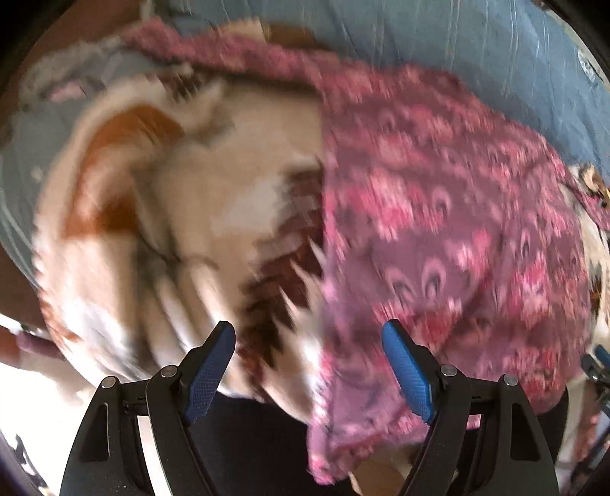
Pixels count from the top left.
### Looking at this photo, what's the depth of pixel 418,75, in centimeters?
Roughly 28.8 centimeters.

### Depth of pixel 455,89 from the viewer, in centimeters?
I'd estimate 29.1 centimeters.

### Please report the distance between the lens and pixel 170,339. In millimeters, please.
Close to 127 millimeters.

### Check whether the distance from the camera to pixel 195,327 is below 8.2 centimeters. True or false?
false

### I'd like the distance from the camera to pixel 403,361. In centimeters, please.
8.1 centimeters or so.

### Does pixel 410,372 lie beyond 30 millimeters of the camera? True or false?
true

